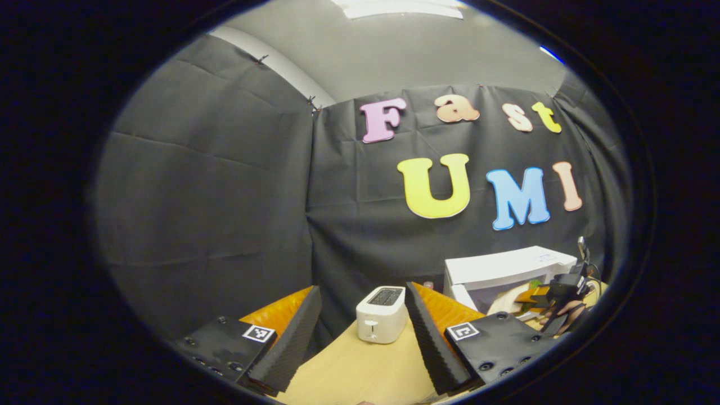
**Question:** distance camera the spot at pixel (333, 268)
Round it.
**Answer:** About 85 cm.

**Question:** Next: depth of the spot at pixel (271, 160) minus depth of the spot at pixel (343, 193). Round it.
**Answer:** About -14 cm.

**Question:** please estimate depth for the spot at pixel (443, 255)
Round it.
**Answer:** About 70 cm.

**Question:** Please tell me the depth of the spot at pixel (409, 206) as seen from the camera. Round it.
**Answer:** About 79 cm.

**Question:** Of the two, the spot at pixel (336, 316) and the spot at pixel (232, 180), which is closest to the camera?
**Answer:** The spot at pixel (232, 180).

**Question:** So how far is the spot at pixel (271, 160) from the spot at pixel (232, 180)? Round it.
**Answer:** About 24 cm.

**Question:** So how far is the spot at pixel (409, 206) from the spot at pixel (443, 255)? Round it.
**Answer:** About 30 cm.

